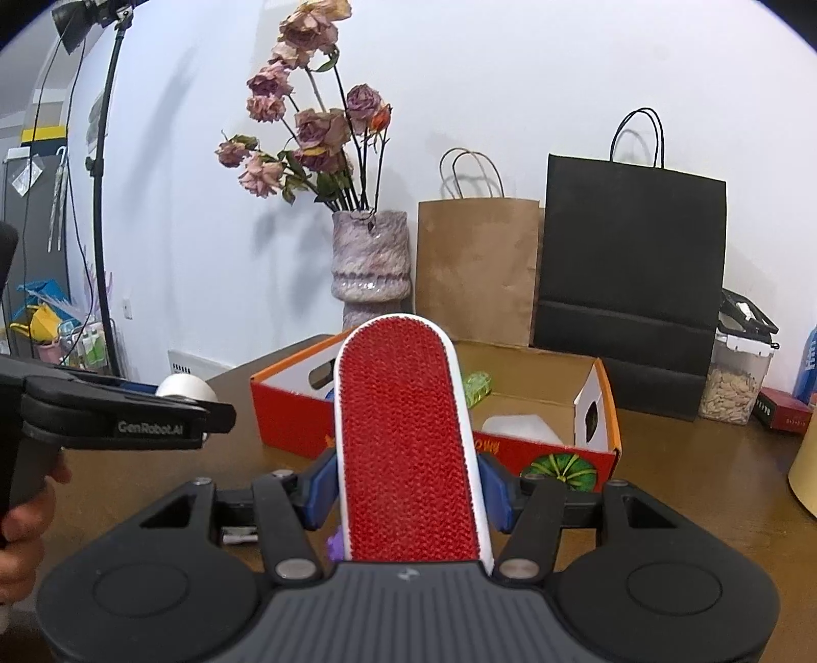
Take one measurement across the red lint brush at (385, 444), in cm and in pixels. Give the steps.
Physical span ≈ 4.6 cm
Edge pixels: (337, 449), (472, 436)
Span in pixels = sqrt((472 - 337)^2 + (449 - 436)^2) = 136 px
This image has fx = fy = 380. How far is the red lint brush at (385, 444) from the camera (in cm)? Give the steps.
Distance from the camera = focal length * physical span / span in pixels = 380 * 4.6 / 136 = 12.9 cm
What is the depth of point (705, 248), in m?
0.347
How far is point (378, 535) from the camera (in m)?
0.107
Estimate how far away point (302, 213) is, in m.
0.737
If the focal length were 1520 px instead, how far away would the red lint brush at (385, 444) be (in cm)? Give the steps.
Distance from the camera = focal length * physical span / span in pixels = 1520 * 4.6 / 136 = 51.4 cm
